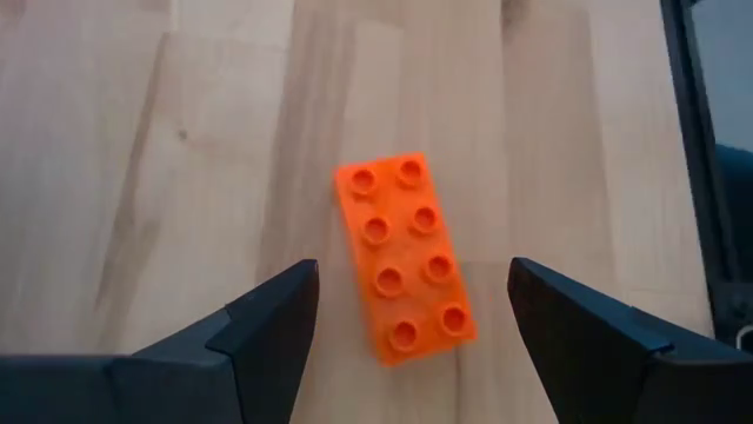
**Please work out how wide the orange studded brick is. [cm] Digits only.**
2.9

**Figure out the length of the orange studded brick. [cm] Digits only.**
6.0

